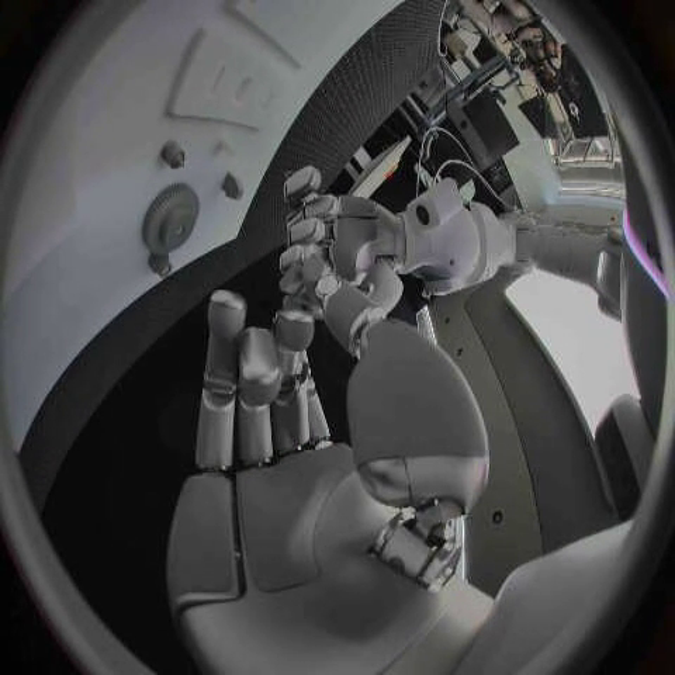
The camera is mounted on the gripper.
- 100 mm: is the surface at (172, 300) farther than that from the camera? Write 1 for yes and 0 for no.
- 1
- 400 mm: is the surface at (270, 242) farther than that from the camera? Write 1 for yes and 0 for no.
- 1
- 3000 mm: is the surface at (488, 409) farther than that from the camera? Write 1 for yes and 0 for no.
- 0
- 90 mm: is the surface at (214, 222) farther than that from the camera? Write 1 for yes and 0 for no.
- 1
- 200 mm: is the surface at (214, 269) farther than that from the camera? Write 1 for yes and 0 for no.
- 1
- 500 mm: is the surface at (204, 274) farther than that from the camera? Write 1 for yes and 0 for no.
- 0
